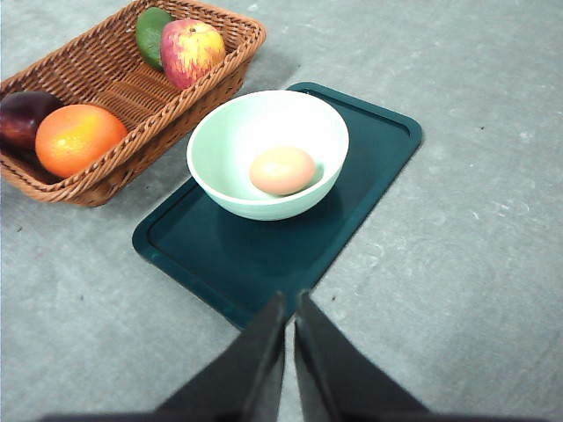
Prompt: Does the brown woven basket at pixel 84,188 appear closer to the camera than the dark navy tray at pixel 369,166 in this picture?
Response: Yep.

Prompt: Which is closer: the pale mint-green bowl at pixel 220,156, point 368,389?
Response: point 368,389

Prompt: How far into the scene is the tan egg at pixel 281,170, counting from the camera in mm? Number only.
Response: 329

